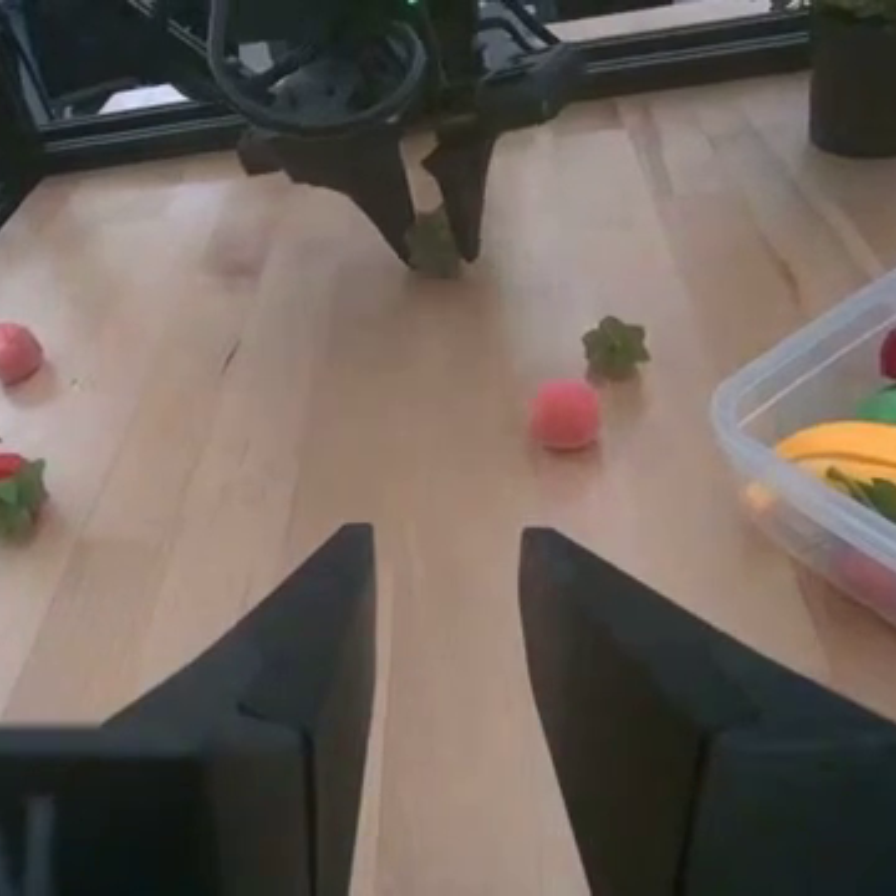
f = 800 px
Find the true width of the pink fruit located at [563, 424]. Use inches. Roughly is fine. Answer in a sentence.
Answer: The true width of the pink fruit located at [563, 424] is 1 inch.
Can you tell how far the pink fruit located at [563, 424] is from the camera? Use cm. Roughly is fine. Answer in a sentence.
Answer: The estimated depth of the pink fruit located at [563, 424] from the camera is 33 centimetres.
